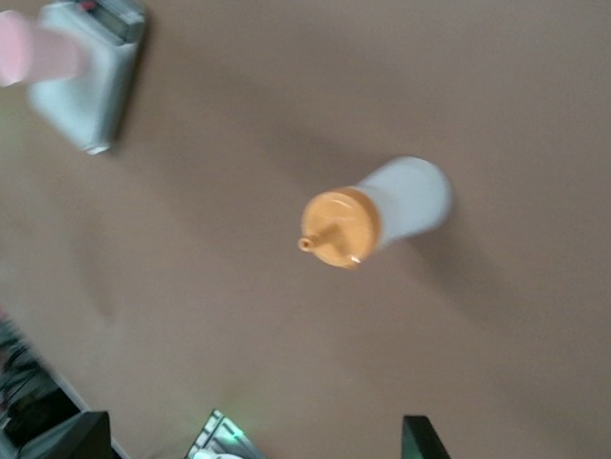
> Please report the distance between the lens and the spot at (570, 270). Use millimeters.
419
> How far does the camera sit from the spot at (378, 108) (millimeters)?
477
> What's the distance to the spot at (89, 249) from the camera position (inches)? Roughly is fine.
30
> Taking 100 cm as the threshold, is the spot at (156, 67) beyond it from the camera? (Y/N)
N
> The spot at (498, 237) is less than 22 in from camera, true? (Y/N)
Y
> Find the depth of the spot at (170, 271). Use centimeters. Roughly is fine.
68
